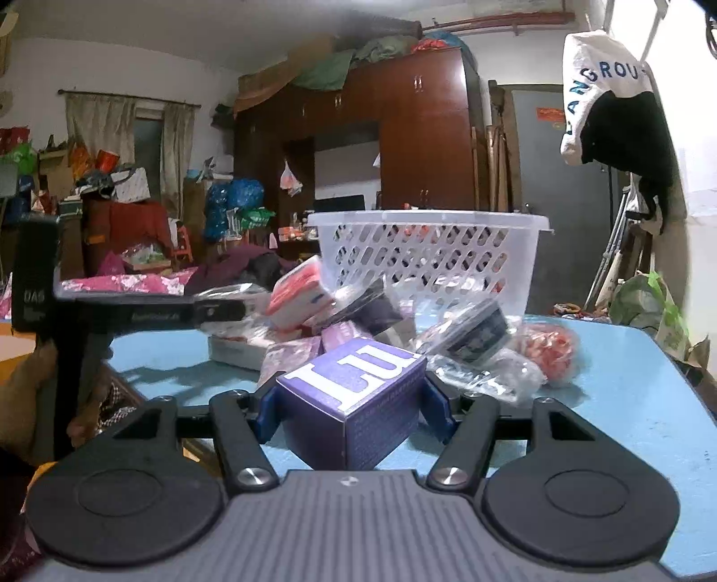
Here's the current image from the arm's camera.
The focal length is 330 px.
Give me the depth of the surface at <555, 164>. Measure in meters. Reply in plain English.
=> Estimated at 2.1 metres.
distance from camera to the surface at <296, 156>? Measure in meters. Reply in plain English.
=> It's roughly 3.3 metres from the lens.
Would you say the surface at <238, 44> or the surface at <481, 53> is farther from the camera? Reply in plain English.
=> The surface at <238, 44> is further.
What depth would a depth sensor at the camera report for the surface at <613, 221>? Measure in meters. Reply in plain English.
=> 1.9 metres from the camera.
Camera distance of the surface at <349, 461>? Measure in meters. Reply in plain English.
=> That's 0.1 metres.
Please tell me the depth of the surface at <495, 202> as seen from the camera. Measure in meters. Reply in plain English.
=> It's roughly 2.4 metres from the lens.
